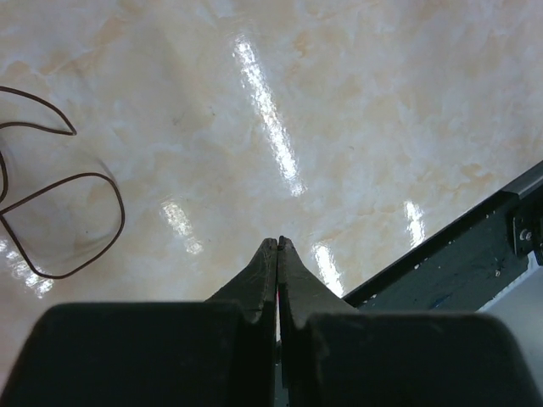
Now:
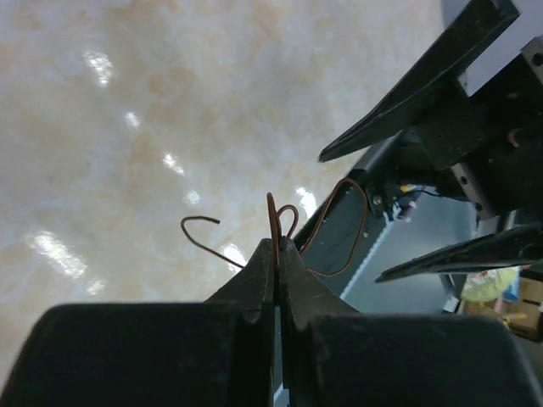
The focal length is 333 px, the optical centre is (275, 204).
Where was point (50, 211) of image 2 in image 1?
[168, 155]
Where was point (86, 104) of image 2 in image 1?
[227, 50]
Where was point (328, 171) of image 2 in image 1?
[471, 185]
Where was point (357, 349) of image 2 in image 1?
on the gripper
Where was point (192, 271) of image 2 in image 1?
hidden
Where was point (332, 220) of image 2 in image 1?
[459, 245]
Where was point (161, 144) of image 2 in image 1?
[291, 109]
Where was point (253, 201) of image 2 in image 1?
[374, 197]
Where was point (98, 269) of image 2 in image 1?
[198, 227]
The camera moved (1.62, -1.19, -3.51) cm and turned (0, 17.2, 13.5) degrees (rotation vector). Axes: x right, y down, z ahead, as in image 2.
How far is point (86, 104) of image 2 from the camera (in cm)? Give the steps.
Match in image 1: (227, 50)
Lens distortion: small
With the camera's turn undone = (227, 50) rotated by (0, -17.2, -13.5) degrees = (77, 62)
Shift in y = 62 - 104 = -42 px
Pixels from centre = 62 - 204 = -142 px
Depth = (focal length * move down - pixels from centre * move ahead) / shift = (333 * (-1.19) - (-142) * (-3.51)) / (-42) = (-396.27 - 498.42) / (-42) = -894.69 / (-42) = 21.3 cm
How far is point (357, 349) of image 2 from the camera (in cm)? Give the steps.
Match in image 1: it moves with the camera, so can't triangulate
Depth ≈ 3.1 cm
